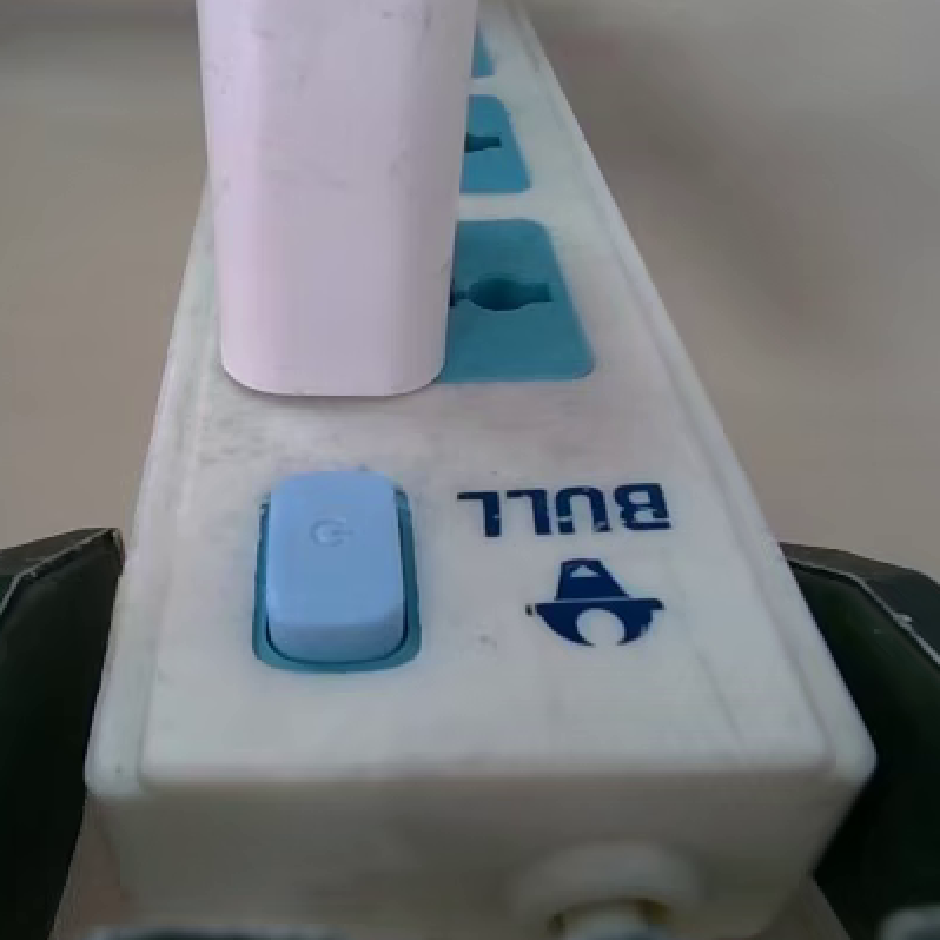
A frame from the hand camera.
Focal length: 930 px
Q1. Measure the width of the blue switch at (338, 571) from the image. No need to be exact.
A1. about 0.01 metres

